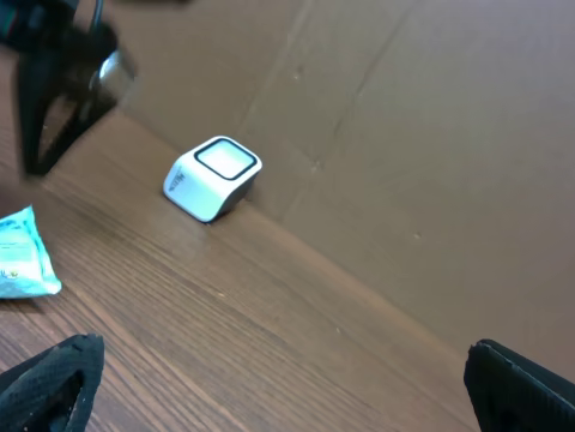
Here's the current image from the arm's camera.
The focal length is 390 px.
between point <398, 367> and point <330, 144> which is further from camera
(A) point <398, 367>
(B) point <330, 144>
(B)
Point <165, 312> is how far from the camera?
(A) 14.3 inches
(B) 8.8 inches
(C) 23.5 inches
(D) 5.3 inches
(A)
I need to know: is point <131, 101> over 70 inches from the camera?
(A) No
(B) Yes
(A)
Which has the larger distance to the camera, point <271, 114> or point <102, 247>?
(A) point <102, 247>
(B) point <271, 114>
(B)
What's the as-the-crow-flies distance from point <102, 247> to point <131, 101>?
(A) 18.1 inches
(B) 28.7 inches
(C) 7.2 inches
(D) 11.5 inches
(A)
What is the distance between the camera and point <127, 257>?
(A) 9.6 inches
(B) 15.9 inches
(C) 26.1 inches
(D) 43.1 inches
(B)
